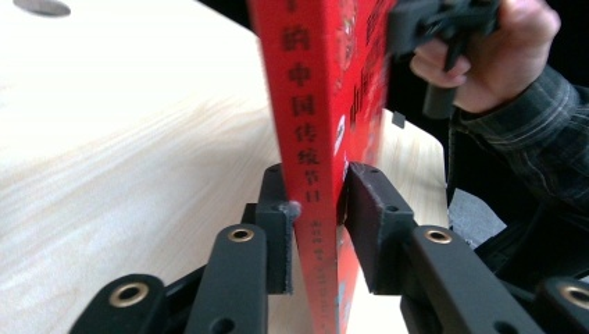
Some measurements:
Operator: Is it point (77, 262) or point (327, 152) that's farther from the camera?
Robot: Point (77, 262).
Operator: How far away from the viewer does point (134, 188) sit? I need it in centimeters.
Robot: About 21.6 centimetres.
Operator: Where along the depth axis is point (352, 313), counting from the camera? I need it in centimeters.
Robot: About 21.1 centimetres.
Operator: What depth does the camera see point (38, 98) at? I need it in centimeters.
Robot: About 24.2 centimetres.
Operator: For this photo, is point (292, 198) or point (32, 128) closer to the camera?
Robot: Point (292, 198).
